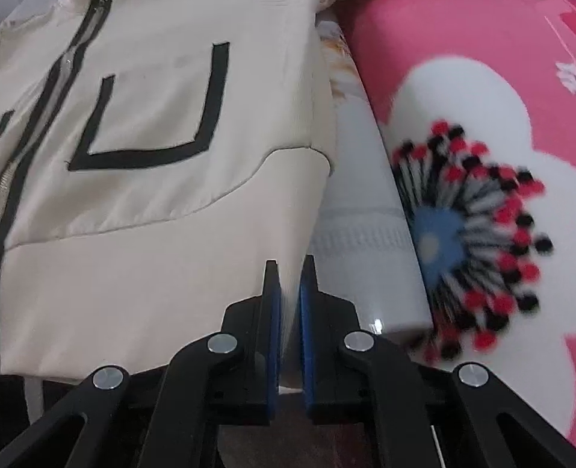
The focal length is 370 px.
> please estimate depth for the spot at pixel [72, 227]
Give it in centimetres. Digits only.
20.2
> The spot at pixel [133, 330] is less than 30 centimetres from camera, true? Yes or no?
yes
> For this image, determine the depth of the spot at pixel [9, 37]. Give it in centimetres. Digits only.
37.5
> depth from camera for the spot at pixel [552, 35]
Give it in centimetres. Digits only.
23.0
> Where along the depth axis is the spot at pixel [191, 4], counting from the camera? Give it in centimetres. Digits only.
33.2
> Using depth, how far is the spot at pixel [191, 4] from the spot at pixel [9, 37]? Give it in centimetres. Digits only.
31.7
